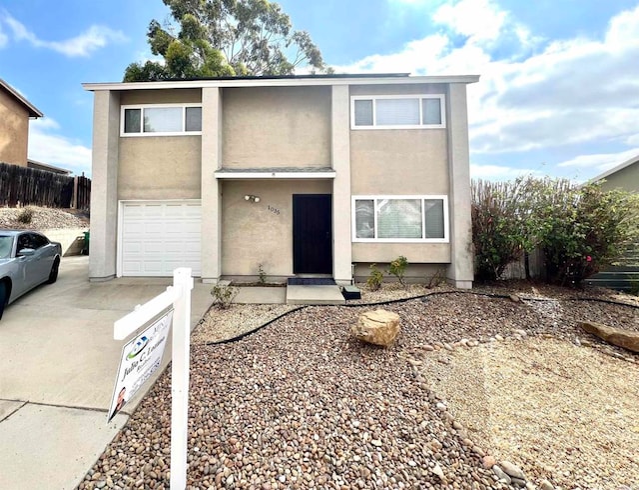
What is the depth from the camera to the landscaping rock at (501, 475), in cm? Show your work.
Edges: (492, 466), (510, 484)
Real span parallel to the image plane ≈ 20.9 cm
Span in the image = √((510 − 492)² + (484 − 466)²) = 25 px
Focal length ≈ 280 px
Depth = focal length × real span / span in the image = 280 × 20.9 / 25 = 234.1 cm
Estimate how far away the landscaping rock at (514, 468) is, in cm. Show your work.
Edges: (499, 463), (525, 477)
Real span parallel to the image plane ≈ 25.5 cm
Span in the image = √((525 − 499)² + (477 − 463)²) = 30 px
Depth = focal length × real span / span in the image = 280 × 25.5 / 30 = 238.0 cm
